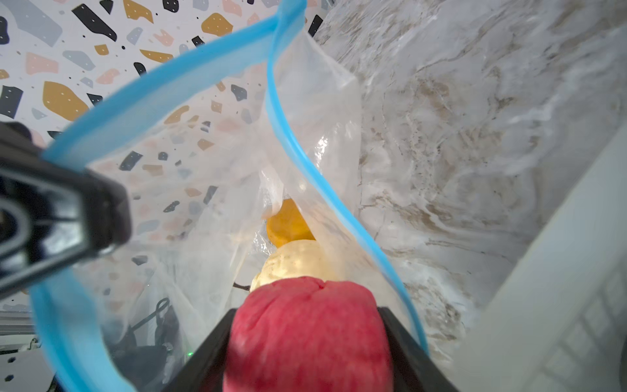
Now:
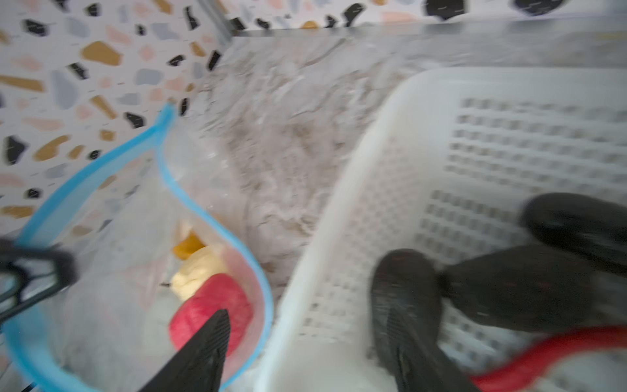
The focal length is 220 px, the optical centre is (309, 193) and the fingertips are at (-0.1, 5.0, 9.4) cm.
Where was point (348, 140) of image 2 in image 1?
[522, 93]
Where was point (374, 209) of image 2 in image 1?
out of view
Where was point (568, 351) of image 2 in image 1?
out of view
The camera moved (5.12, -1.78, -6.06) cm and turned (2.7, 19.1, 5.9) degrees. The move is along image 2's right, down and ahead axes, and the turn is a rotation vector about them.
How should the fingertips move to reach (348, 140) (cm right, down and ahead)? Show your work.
Same point in image 1: (522, 93)
Lens distortion: small
With the camera's turn undone = (522, 93) rotated by (-2.7, -19.1, -5.9) degrees = (402, 110)
Shift in x = 402 - 348 = 54 px
Pixels from centre = 402 - 309 = 93 px
Depth = (focal length · move right - pixels from centre · move ahead) / shift = (220 · 5.12 - 93 · (-6.06)) / 54 = (1126.4 - (-563.58)) / 54 = 1689.98 / 54 = 31.3 cm
Right of the camera ≈ 5.6 cm
Down from the camera ≈ -7.1 cm
Offset = (right, down, depth) - fingertips = (5.6, -7.1, 31.3) - (-0.1, 5.0, 9.4) = (5.7, -12.1, 21.9) cm
If I closed now, would that point be between the fingertips? no
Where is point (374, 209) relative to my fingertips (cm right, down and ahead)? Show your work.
Same point in image 1: out of view, so can't triangulate
Depth ≈ 18.7 cm
Right of the camera = (x - centre x) · depth / focal length = (374 - 309) · 18.7 / 220 = 5.5 cm
Down from the camera = (y - centre y) · depth / focal length = (209 - 193) · 18.7 / 220 = 1.4 cm
Offset = (right, down, depth) - fingertips = (5.5, 1.4, 18.7) - (-0.1, 5.0, 9.4) = (5.6, -3.6, 9.3) cm
If I closed now, would that point be between the fingertips? no
